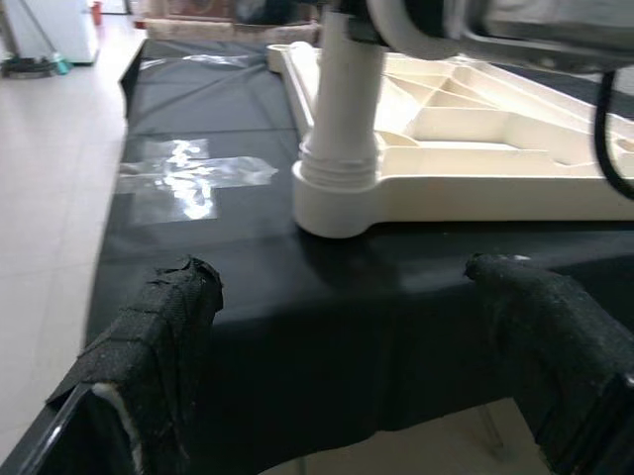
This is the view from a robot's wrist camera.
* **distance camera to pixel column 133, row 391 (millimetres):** 61
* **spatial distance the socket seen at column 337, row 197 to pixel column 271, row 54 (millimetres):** 454
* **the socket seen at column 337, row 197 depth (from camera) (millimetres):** 245
